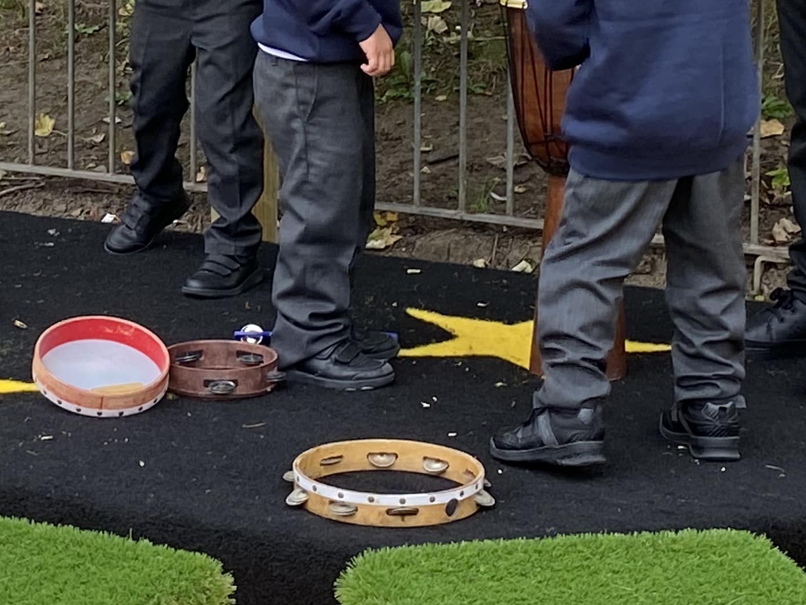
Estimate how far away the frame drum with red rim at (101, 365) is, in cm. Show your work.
Endpoints: (32, 365), (169, 365)
Real size ≈ 29.2 cm
Size in pixels = 169 - 32 = 137 px
Focal length ≈ 2280 px
Depth = focal length · real size / size in pixels = 2280 · 29.2 / 137 = 486.0 cm
